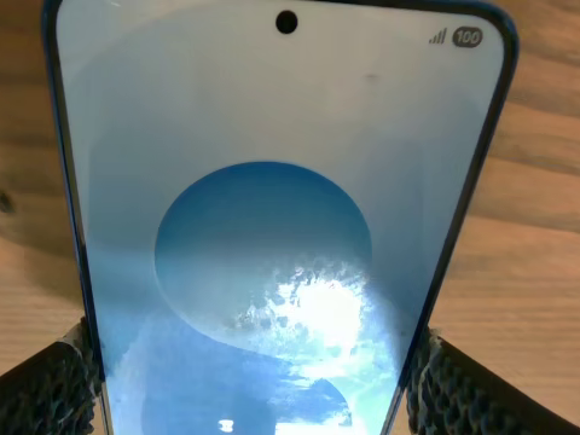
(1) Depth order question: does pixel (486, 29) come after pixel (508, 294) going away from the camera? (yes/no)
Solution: No.
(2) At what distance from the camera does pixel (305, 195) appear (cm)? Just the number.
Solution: 7.4
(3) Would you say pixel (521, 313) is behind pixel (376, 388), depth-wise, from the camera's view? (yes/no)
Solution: Yes.
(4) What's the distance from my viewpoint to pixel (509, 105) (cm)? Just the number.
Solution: 9.2
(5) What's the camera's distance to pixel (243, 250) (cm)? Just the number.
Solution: 7.7
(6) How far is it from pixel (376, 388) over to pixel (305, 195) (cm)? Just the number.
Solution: 5.4
